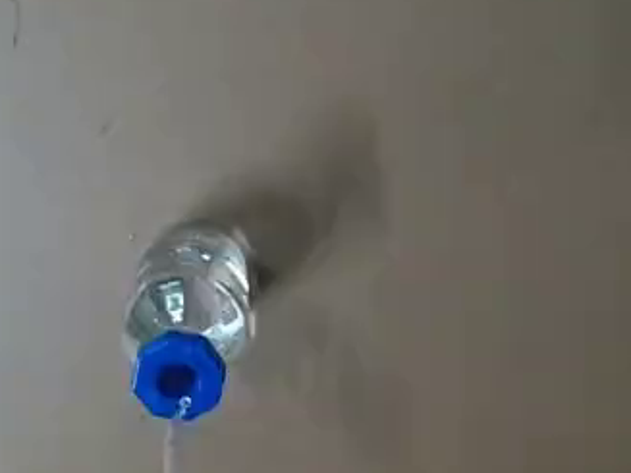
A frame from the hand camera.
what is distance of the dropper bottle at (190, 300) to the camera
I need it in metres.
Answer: Around 0.308 m.
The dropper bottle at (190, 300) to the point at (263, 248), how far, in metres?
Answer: Just about 0.073 m.
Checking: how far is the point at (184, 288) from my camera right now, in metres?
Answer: Around 0.313 m.
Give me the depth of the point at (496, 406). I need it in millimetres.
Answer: 417 mm, roughly.
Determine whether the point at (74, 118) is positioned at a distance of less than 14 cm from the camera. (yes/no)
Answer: no
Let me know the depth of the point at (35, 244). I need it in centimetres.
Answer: The point at (35, 244) sits about 35.8 cm away.
